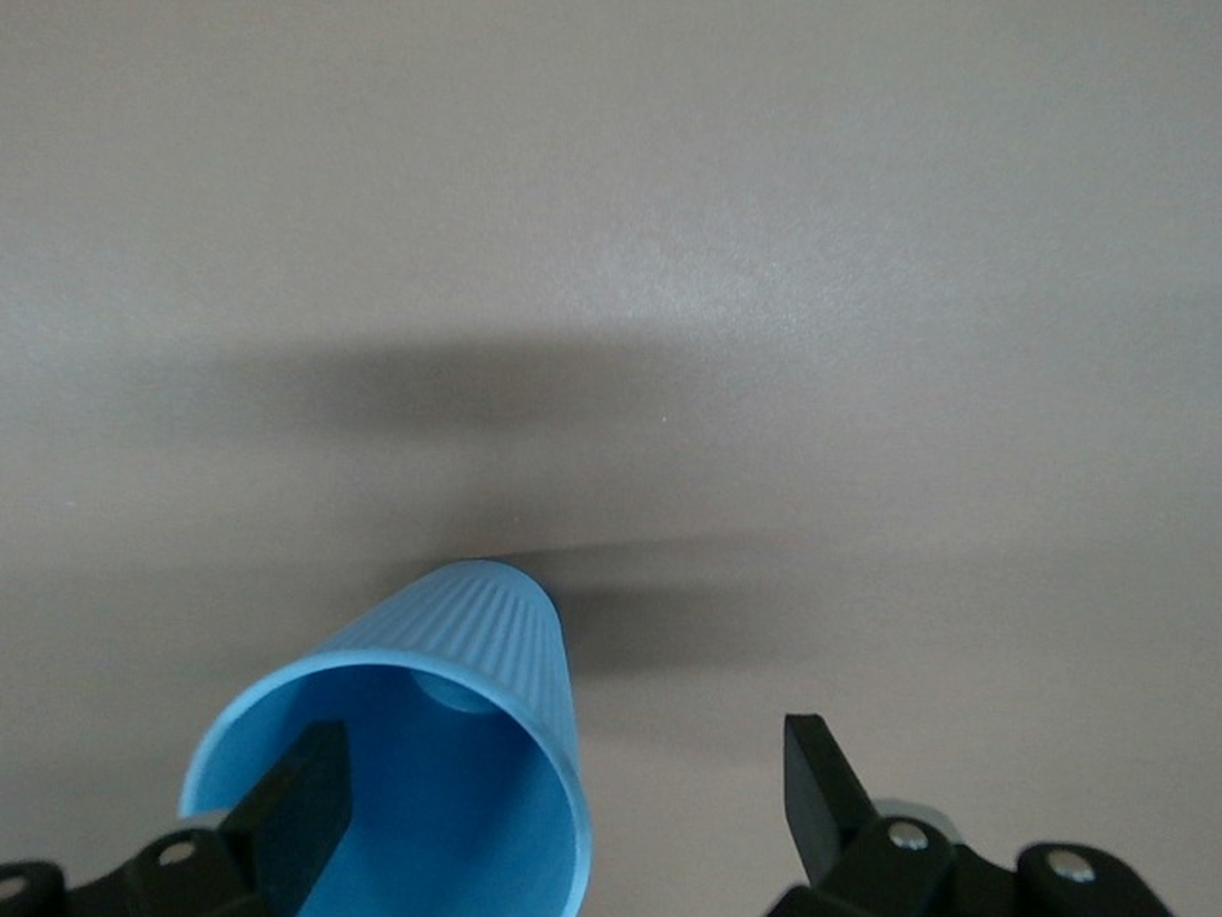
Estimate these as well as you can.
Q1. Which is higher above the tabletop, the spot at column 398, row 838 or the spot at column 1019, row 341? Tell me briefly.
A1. It's the spot at column 398, row 838.

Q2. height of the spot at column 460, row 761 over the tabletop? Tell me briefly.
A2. It's 0.035 m up.

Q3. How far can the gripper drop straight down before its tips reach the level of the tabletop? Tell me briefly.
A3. I'd estimate 0.087 m.

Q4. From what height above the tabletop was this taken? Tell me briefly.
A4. It's 0.238 m up.

